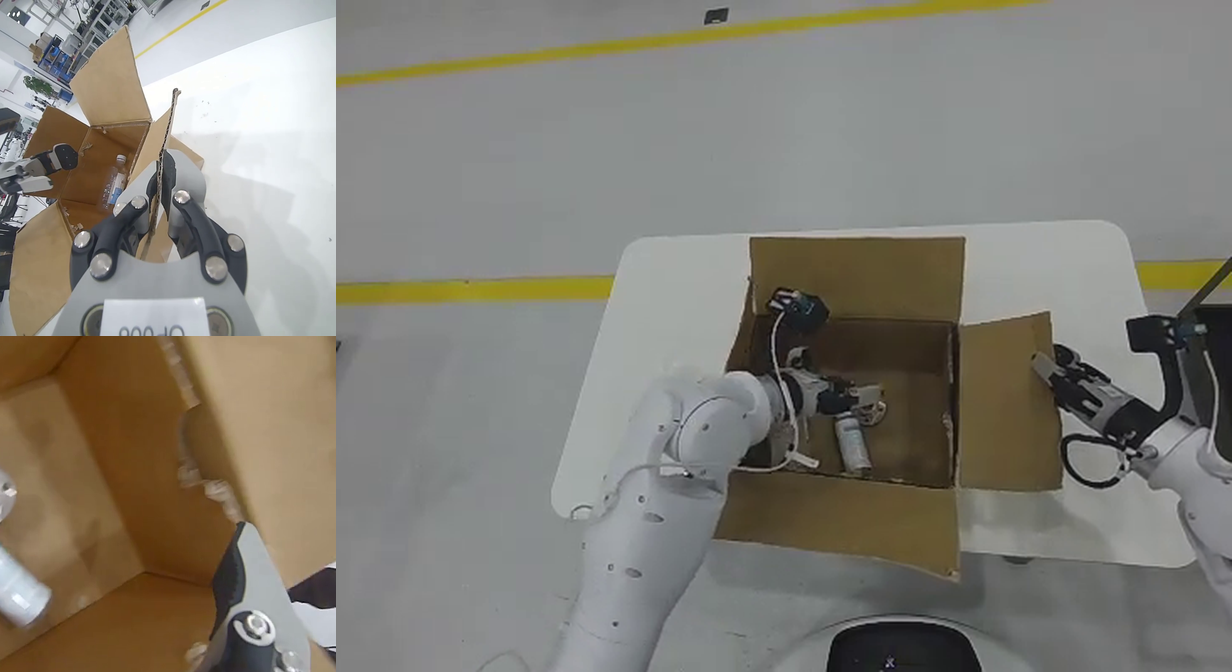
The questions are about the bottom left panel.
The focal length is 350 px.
[request] the camera and the point at 61,554 more than 20 centimeters apart?
[reply] yes
[request] the camera and the point at 11,608 more than 20 centimeters apart?
[reply] yes
[request] the camera and the point at 90,430 more than 10 centimeters apart?
[reply] yes
[request] the camera and the point at 16,663 more than 60 centimeters apart?
[reply] no
